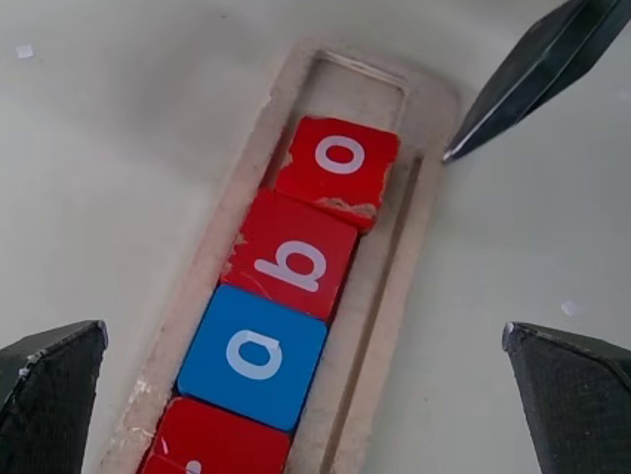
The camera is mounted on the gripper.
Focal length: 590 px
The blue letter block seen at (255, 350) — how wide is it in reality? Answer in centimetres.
3.1 centimetres

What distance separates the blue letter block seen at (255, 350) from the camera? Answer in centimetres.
14.6 centimetres

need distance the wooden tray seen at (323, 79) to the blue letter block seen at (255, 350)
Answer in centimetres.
10.0 centimetres

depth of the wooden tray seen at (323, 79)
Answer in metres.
0.193 metres

